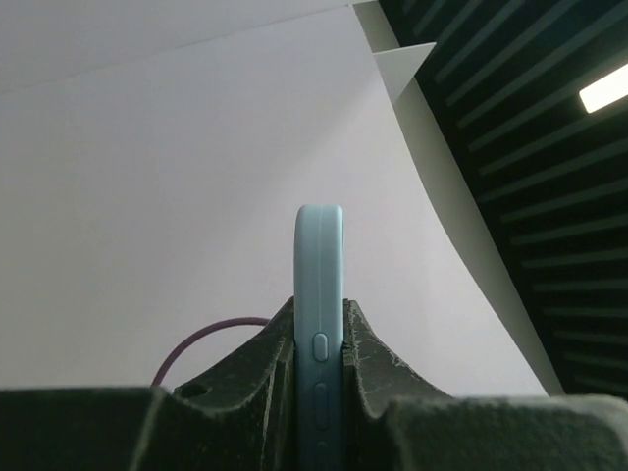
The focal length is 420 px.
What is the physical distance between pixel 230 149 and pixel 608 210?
6.430ft

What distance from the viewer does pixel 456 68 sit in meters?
2.526

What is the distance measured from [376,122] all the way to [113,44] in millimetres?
530

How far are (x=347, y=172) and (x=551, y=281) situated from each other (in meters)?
2.034

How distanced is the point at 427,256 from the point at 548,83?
168.7 centimetres

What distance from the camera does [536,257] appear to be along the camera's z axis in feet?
7.960

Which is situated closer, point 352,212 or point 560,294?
point 352,212

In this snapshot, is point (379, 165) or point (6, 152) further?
point (379, 165)

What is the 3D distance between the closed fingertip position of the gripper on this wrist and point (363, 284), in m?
0.713

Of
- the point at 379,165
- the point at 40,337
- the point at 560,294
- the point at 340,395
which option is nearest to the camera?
the point at 340,395

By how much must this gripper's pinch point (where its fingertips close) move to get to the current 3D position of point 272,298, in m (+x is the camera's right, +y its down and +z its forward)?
(-0.081, 0.094, 0.656)

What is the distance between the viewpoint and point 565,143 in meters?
2.037

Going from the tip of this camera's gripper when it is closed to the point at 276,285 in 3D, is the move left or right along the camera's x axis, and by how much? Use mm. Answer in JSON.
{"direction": "left", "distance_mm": 74}

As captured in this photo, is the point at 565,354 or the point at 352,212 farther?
the point at 565,354

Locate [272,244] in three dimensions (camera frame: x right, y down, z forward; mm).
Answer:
(-79, 18, 827)

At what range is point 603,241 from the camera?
2.029 metres

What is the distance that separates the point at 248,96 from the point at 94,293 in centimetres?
47.2

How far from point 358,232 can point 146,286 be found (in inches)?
16.30

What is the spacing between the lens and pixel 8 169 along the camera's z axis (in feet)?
2.467

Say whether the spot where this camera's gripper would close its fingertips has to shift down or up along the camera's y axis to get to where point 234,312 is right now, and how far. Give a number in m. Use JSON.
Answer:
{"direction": "down", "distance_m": 0.115}

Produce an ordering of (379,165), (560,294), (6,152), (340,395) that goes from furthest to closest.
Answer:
1. (560,294)
2. (379,165)
3. (6,152)
4. (340,395)

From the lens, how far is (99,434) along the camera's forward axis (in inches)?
1.27

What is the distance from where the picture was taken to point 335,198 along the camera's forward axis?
2.884ft

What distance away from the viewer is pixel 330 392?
0.324 feet

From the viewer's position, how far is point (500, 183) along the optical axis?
251.3cm

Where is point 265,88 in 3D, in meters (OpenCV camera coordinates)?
(-0.100, -0.306, 0.890)

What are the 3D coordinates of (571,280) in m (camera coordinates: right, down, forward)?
(1.458, 0.252, 2.266)
